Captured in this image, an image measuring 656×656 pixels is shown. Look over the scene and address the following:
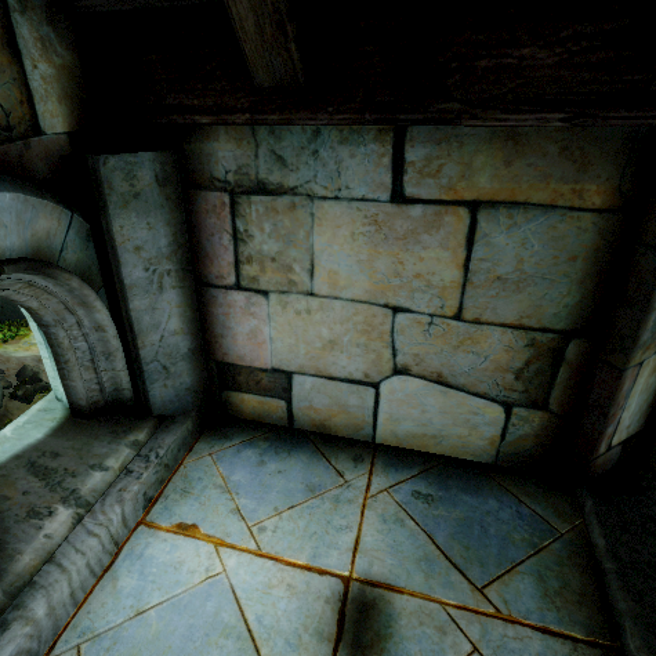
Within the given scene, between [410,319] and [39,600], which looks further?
[410,319]

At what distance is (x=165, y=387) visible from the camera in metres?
2.09

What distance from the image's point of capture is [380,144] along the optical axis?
5.23ft

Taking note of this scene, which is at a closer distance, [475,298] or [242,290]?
[475,298]

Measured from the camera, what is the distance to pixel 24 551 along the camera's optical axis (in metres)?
1.50

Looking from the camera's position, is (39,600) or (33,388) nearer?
(39,600)

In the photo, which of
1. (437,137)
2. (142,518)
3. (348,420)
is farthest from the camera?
(348,420)

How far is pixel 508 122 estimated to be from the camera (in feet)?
4.63

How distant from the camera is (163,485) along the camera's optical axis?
1995mm

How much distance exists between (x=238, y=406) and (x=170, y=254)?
36.5 inches

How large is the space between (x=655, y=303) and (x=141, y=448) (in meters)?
2.12

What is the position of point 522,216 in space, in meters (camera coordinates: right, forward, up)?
(0.69, 1.61, 0.40)

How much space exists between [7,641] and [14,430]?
3.29ft

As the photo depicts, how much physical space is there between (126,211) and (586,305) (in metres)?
1.79

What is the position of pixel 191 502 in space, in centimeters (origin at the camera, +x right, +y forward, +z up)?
(-60, 192, -75)

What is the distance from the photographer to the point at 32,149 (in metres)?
1.47

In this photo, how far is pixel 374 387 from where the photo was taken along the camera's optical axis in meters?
2.11

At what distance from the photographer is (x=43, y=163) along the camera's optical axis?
1522 millimetres

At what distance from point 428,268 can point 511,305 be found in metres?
0.35

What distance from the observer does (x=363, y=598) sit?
1.59 m

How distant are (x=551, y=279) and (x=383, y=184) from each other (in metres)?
0.72

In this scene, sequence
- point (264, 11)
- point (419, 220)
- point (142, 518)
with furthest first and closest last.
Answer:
point (142, 518)
point (419, 220)
point (264, 11)

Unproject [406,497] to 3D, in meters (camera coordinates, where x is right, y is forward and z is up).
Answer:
(0.34, 1.97, -0.73)
